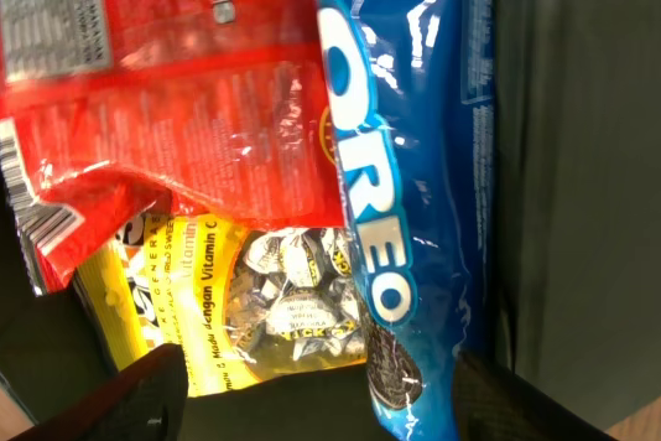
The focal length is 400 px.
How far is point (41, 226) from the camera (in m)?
0.13
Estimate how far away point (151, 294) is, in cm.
16.7
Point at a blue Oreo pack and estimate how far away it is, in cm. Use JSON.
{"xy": [406, 47], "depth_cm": 9.1}
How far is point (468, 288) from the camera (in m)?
0.11
